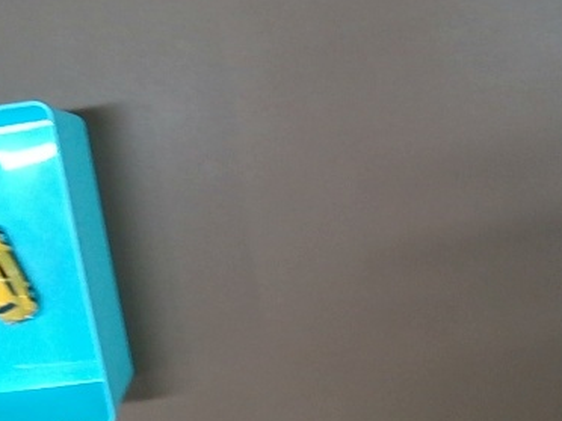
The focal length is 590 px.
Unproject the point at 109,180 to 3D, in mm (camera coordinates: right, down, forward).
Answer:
(-186, -32, 644)

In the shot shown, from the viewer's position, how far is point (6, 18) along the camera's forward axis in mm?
626

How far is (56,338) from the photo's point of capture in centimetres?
67.1

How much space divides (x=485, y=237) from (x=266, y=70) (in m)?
0.297

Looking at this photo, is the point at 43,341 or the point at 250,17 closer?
the point at 250,17

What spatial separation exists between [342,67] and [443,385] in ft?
1.227

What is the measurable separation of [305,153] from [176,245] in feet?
0.574

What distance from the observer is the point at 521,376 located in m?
0.653

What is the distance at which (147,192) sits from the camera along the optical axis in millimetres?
644

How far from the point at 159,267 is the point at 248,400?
185 mm

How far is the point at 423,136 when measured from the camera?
623 mm

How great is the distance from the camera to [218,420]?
2.212ft

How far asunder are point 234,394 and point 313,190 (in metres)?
0.253

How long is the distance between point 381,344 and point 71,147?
0.392m

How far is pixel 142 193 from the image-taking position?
644mm

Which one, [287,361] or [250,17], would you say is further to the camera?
[287,361]

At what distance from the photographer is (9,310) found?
2.116 ft

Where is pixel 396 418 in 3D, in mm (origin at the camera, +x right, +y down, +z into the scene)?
(135, 243, 665)

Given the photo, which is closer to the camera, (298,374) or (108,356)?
(108,356)

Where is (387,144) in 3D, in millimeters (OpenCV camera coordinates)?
(114, -70, 626)

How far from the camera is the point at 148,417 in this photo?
0.678 m
